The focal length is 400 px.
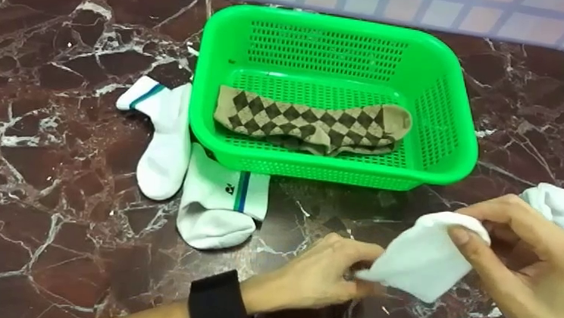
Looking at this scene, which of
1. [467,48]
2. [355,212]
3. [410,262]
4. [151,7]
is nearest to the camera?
[410,262]

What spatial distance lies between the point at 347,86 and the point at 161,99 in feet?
1.017

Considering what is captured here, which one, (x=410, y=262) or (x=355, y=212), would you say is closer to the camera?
(x=410, y=262)

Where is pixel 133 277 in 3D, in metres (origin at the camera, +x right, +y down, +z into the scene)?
(-0.184, 0.146, 0.467)

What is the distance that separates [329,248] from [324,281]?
0.035 m

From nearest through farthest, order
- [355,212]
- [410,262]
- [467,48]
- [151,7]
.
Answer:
[410,262] → [355,212] → [151,7] → [467,48]

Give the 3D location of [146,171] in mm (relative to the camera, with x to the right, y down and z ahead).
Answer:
(-186, 17, 530)

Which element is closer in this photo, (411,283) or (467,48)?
(411,283)

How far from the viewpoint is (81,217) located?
0.494m

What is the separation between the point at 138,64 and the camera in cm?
64.9

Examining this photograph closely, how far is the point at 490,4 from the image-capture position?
0.810 meters

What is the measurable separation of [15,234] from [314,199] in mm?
397

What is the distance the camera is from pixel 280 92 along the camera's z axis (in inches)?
26.27

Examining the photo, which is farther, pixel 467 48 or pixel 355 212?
pixel 467 48

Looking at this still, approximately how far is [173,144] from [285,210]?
0.598 ft

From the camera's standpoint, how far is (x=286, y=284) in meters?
0.383

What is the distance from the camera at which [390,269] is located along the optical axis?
0.376 meters

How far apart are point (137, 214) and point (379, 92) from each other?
43.7cm

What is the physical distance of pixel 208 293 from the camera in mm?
374

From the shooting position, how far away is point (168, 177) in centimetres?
52.2

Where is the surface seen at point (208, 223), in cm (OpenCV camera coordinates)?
(-9.7, 8.4, 50.8)

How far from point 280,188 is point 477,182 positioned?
0.311 meters

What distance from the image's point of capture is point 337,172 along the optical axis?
0.529m
